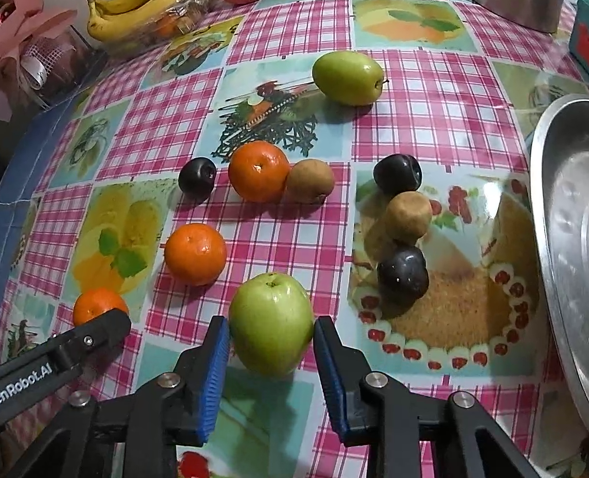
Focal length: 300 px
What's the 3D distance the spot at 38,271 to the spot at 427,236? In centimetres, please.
Best guess: 35.8 cm.
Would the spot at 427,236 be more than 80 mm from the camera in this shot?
Yes.
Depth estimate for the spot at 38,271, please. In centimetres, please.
Around 23.2 cm.
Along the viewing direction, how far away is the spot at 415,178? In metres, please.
About 0.143 m from the camera.
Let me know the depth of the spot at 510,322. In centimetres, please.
Looks like 12.1 cm.
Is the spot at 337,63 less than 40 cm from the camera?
Yes.
